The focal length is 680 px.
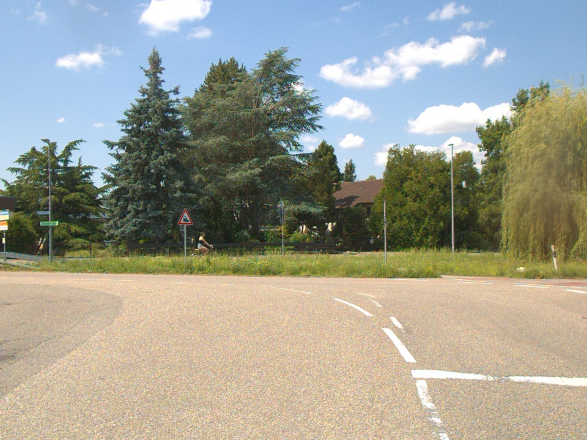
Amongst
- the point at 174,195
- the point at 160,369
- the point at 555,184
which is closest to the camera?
the point at 160,369

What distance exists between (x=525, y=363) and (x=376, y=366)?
1.80 meters

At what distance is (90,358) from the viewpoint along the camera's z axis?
7972 mm

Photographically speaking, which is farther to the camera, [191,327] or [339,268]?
[339,268]

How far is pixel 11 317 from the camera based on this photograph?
11.6 meters

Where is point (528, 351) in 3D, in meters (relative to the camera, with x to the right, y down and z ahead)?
(2.97, 1.59, 8.79)

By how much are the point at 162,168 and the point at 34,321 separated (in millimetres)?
37573

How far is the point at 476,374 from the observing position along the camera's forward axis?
729 centimetres

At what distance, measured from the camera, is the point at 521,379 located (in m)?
7.09

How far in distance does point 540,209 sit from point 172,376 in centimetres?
3188

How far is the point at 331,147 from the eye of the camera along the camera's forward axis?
68377mm

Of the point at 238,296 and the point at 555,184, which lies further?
the point at 555,184

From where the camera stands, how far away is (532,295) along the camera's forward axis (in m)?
15.9

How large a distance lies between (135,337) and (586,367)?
18.9 ft

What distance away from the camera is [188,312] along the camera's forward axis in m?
12.2

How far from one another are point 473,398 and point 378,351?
229 cm

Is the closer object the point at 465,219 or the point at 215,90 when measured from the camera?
the point at 465,219

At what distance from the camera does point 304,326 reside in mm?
10646

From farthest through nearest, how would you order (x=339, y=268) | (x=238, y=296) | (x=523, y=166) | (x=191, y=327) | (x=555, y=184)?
1. (x=523, y=166)
2. (x=555, y=184)
3. (x=339, y=268)
4. (x=238, y=296)
5. (x=191, y=327)

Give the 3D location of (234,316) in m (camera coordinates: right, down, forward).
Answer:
(-1.02, 1.59, 11.72)

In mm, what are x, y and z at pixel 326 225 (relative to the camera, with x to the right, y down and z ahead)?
(2796, 399, 58007)

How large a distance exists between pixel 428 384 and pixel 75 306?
8.55 metres

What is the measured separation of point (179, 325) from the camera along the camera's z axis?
10661mm
